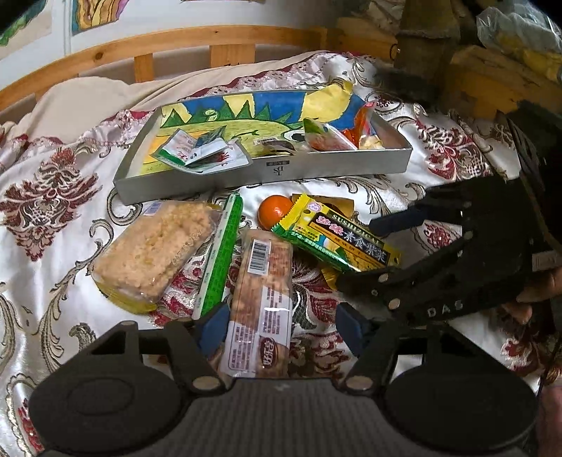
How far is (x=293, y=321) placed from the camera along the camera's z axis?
17.8cm

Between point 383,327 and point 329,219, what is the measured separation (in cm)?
13.7

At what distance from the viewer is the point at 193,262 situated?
0.649 feet

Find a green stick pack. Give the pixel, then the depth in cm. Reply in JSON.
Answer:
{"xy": [222, 257], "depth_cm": 19.5}

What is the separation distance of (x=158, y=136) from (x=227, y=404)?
42.4 cm

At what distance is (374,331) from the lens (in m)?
0.09

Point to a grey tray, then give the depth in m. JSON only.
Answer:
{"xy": [267, 172], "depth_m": 0.263}

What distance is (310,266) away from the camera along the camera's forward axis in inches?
8.51

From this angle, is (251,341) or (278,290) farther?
(278,290)

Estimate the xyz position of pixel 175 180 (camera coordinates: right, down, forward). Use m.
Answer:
(-0.113, -0.067, 0.252)

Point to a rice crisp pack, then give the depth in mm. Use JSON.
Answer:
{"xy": [154, 246], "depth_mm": 178}

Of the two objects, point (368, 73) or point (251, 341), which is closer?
point (251, 341)

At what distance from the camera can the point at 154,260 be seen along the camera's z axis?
168 millimetres

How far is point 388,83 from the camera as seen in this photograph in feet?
1.23

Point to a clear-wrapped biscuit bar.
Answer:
(261, 302)

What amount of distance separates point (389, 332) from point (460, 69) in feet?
1.89

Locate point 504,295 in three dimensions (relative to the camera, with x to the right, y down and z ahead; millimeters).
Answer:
(115, 27, 98)

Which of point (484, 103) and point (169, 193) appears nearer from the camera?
point (169, 193)

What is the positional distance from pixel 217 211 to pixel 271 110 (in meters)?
0.29

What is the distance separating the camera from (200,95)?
0.43 m

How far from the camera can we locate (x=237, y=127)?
376 mm
